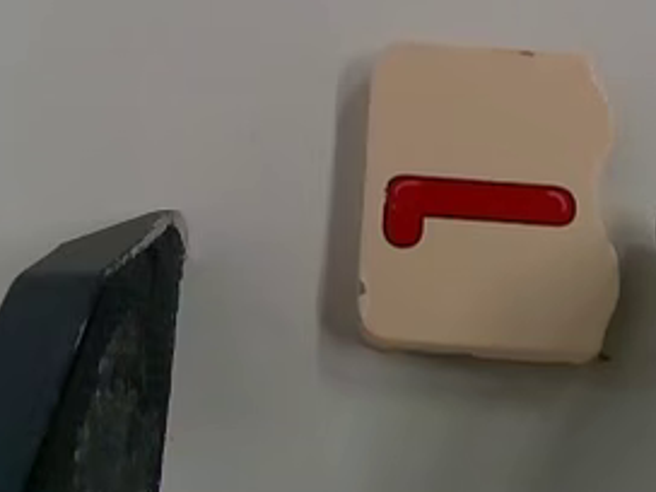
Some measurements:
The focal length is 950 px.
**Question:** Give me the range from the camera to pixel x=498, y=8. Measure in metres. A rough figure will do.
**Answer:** 0.11

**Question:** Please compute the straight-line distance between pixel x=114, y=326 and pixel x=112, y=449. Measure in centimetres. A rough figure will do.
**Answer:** 1

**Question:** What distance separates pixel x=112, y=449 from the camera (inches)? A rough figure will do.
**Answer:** 3

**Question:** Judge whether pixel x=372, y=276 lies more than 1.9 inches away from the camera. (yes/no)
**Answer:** Yes.

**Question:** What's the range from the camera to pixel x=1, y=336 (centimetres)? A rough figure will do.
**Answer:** 7

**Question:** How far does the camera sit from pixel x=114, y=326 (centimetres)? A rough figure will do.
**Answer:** 7

